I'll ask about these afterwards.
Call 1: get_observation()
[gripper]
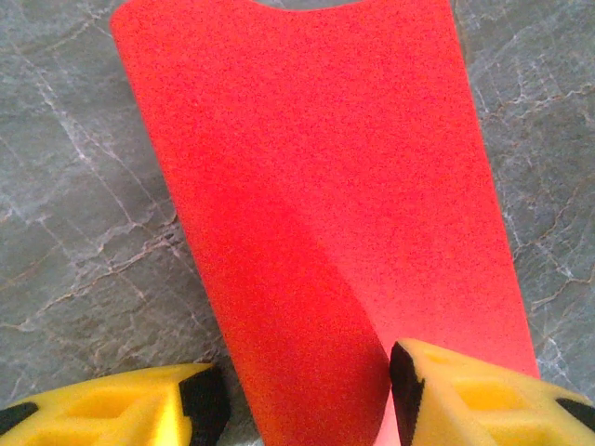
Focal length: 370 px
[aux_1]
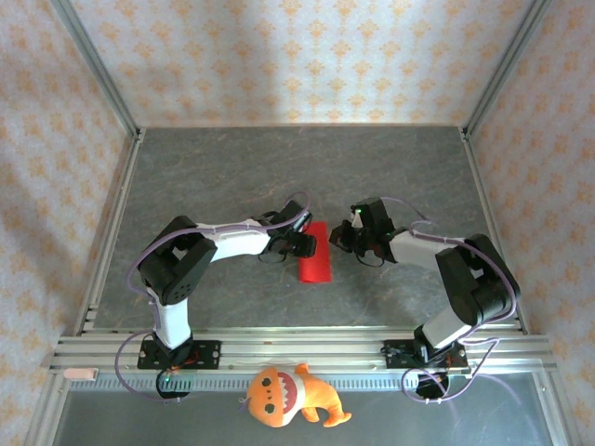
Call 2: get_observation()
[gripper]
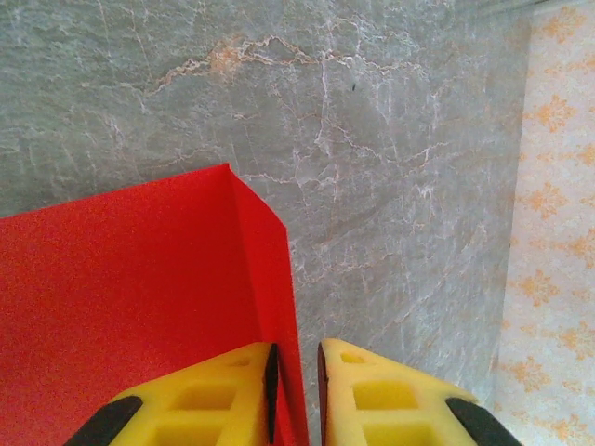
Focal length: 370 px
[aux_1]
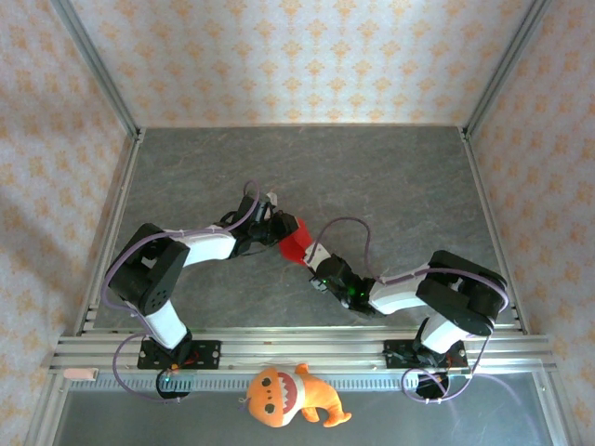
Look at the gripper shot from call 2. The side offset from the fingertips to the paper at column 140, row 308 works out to 2 in left.
